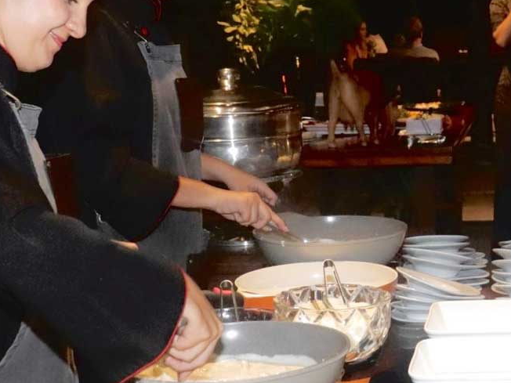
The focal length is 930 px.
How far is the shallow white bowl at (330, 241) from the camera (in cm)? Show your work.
Endpoints: (254, 238), (405, 238)
Physical size ≈ 34.8 cm
Apparent size = 405 − 254 = 151 px
Distance = focal length × physical size ÷ apparent size = 930 × 34.8 ÷ 151 = 214.3 cm
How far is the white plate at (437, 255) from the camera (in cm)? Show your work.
Endpoints: (402, 250), (472, 259)
Physical size ≈ 14.3 cm
Apparent size = √((472 − 402)² + (259 − 250)²) = 71 px
Distance = focal length × physical size ÷ apparent size = 930 × 14.3 ÷ 71 = 187.3 cm
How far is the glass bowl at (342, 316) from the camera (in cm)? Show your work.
Endpoints: (274, 317), (390, 317)
Physical size ≈ 18.4 cm
Apparent size = 390 − 274 = 116 px
Distance = focal length × physical size ÷ apparent size = 930 × 18.4 ÷ 116 = 147.5 cm
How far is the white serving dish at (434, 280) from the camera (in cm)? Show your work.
Endpoints: (399, 273), (482, 296)
Physical size ≈ 15.9 cm
Apparent size = √((482 − 399)² + (296 − 273)²) = 86 px
Distance = focal length × physical size ÷ apparent size = 930 × 15.9 ÷ 86 = 171.9 cm
